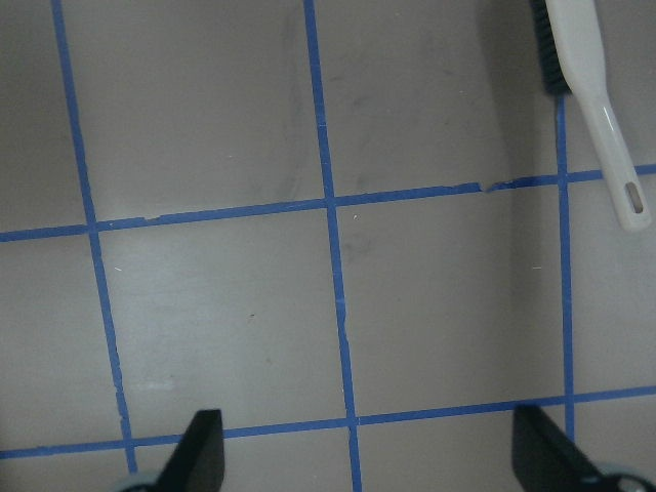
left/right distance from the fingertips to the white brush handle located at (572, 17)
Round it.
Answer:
Right by 20cm.
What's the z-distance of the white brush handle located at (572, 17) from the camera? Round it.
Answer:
~41cm.
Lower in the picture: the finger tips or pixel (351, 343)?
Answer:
The finger tips.
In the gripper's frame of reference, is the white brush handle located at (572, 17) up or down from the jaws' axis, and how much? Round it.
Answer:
Up by 23cm.
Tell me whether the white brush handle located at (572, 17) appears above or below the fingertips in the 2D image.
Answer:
Above.
